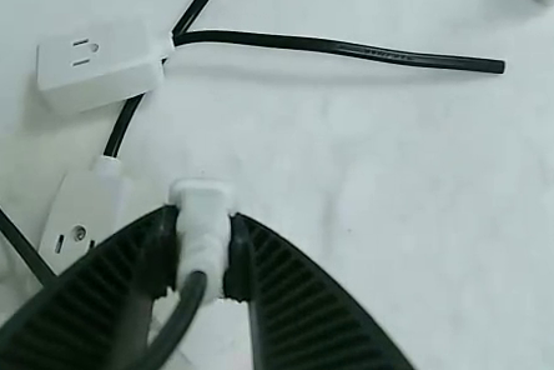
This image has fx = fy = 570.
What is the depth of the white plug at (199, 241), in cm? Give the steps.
Real size ≈ 1.1 cm
Edge pixels: (179, 241), (228, 241)
Size in the image = 228 - 179 = 49 px
Distance from the camera = focal length * real size / size in the image = 570 * 1.1 / 49 = 12.8 cm
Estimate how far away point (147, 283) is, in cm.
11.6
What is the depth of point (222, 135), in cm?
23.1
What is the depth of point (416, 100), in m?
0.223
